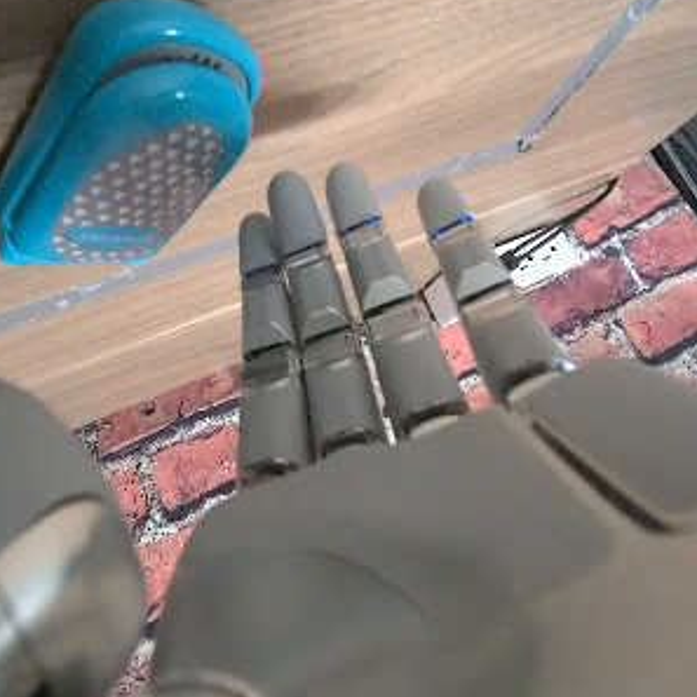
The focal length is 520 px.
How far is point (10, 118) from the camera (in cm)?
14.3
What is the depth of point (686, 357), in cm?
57.4
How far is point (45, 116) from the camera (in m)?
0.127
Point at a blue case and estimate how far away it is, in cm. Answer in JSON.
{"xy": [134, 134], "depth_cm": 12.5}
